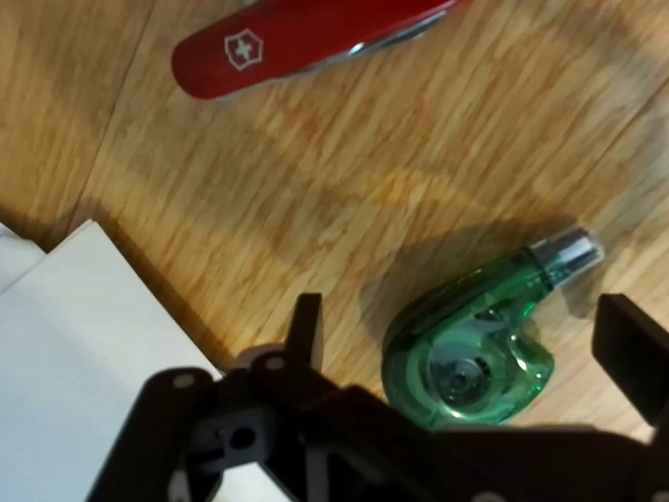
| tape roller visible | yes |
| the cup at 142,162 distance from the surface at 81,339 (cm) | cup not visible |
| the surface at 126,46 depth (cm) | 16.6 |
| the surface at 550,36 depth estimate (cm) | 13.7 |
